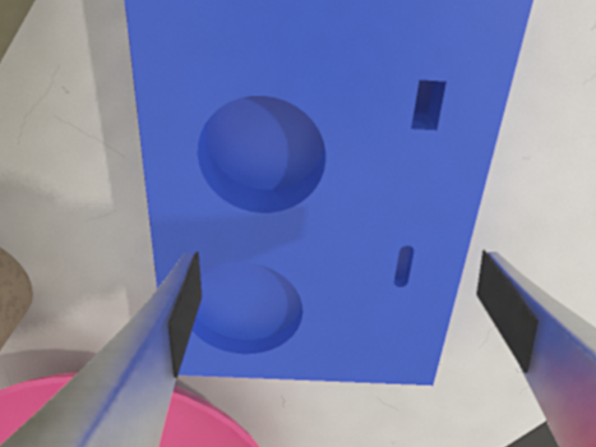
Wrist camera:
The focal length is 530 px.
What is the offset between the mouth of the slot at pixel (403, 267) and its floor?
0.5 cm.
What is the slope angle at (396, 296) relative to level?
0 degrees.
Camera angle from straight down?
32 degrees.
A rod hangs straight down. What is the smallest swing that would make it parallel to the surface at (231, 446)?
60 degrees.
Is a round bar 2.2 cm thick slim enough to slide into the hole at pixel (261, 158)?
Yes.
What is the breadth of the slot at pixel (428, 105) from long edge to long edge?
0.8 cm.
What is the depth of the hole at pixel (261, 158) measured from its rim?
1.6 cm.
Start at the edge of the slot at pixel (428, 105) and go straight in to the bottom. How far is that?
1.5 cm.
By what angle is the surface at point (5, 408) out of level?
40 degrees.
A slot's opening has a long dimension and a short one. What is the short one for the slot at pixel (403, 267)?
0.5 cm.
